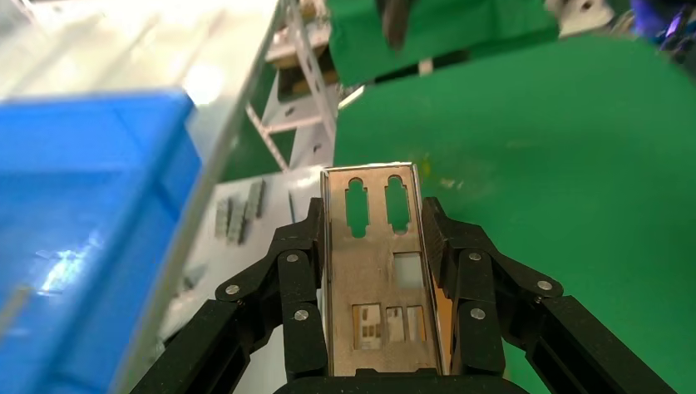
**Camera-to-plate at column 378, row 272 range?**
Its depth is about 15.2 cm.

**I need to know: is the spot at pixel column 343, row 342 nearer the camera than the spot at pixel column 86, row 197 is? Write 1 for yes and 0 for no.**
1

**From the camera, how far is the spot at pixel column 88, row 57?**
It's about 50.7 cm away.

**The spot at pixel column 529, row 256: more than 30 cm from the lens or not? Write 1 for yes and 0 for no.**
1

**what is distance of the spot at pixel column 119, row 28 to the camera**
It's roughly 56.1 cm from the lens.

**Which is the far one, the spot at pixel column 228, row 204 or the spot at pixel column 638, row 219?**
It would be the spot at pixel column 228, row 204.

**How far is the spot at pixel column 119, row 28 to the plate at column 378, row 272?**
Approximately 62.3 cm.

